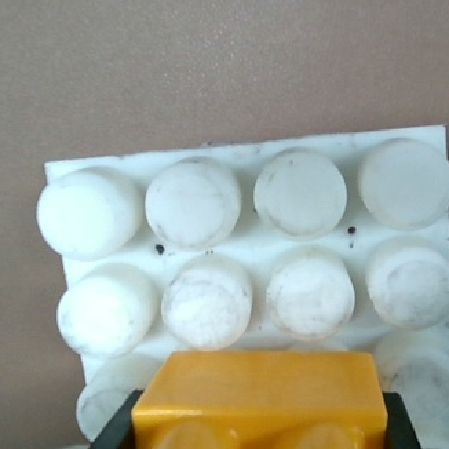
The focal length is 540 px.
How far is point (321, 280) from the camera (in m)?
0.16
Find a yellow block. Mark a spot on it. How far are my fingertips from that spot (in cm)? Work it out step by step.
Where the fingertips would meet: at (265, 415), depth ≈ 16.4 cm
Yellow block: at (269, 438), depth ≈ 13.2 cm
Ahead = object depth - fingertip depth = 13.2 - 16.4 = -3.2 cm
Right of the fingertips ≈ 0.3 cm
Down from the fingertips ≈ -0.6 cm
Total distance = sqrt(ahead^2 + right^2 + down^2) = sqrt((-3.2)^2 + 0.3^2 + (-0.6)^2) = 3.3 cm
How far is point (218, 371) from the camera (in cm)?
15.3
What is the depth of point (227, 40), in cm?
16.7
